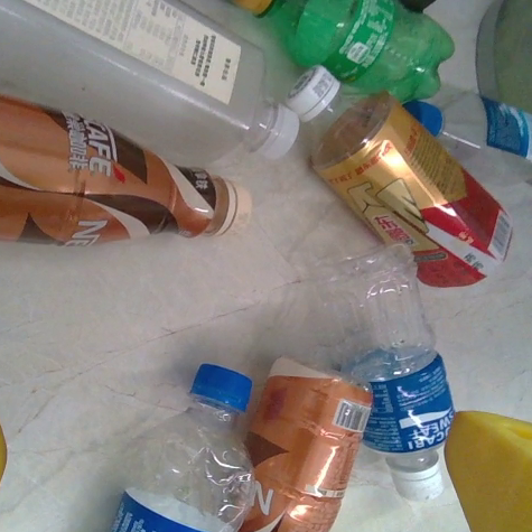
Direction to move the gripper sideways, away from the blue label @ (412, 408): left.
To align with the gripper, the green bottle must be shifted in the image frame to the left.
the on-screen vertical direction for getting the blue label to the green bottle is up
